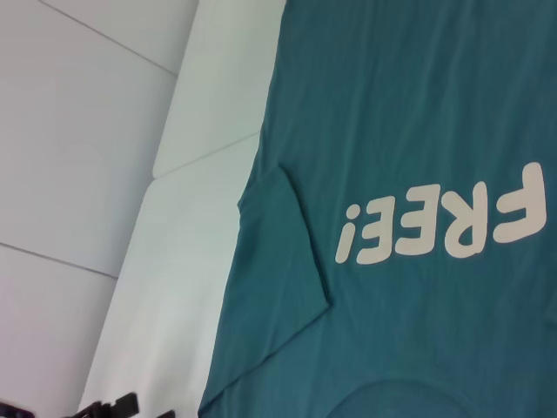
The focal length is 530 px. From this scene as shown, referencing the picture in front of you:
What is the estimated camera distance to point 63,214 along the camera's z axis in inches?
33.28

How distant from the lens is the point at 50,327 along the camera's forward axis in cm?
83.2

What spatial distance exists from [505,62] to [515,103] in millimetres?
38

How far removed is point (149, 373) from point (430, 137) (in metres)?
0.455

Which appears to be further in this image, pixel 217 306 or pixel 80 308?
pixel 80 308

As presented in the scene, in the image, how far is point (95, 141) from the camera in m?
0.878

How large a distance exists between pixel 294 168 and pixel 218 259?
15.2 centimetres

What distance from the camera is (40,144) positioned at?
2.710ft

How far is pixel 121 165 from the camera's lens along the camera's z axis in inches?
35.55

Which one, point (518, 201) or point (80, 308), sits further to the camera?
point (80, 308)

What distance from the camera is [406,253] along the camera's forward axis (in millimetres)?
383

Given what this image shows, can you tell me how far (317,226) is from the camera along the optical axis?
0.479 metres

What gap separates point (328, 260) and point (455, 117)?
15.4 cm

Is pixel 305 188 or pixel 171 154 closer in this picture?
pixel 305 188

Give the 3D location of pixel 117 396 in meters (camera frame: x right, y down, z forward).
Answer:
(-0.221, 0.247, 0.708)

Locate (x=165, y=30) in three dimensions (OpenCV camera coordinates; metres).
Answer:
(-0.213, -0.328, 0.963)

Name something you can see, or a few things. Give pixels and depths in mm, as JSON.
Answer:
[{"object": "shirt", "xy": [410, 131], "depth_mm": 423}, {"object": "lettering", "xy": [428, 223], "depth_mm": 376}]

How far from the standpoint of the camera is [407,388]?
1.132 ft
